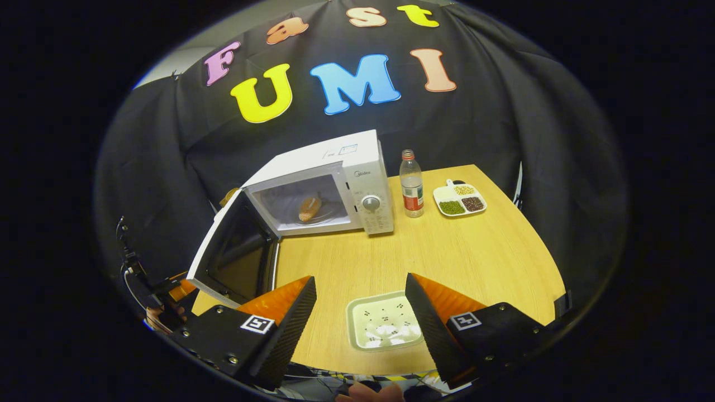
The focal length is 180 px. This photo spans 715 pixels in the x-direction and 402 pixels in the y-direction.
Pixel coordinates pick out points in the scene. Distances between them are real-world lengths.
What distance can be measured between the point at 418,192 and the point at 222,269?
20.88 inches

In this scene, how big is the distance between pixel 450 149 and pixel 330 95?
0.635m

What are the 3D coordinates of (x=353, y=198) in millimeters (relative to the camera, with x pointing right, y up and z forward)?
(-12, 17, 416)

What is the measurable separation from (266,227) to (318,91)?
679 mm

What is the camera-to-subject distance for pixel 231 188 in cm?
85.3

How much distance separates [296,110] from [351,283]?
31.85 inches

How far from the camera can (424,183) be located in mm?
659

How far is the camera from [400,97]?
649 millimetres

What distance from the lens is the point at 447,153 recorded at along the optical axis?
2.525ft

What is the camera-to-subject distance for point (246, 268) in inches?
14.33

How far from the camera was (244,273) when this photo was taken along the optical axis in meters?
0.347

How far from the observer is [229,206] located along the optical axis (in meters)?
0.381

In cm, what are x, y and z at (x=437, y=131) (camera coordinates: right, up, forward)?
(36.8, 38.8, 71.3)

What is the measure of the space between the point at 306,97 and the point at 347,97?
186 millimetres

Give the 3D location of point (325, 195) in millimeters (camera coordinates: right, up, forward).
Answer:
(-128, 40, 689)

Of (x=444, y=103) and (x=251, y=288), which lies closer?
(x=251, y=288)

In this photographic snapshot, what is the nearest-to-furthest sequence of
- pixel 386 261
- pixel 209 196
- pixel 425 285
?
pixel 425 285 → pixel 386 261 → pixel 209 196

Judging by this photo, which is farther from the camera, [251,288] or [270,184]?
[270,184]

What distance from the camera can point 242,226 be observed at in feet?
1.374

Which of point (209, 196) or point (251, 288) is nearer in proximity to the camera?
point (251, 288)

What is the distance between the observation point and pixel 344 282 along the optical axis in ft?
1.293

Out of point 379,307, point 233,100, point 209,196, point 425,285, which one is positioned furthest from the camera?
point 209,196

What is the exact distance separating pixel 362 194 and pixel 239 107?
2.650 ft
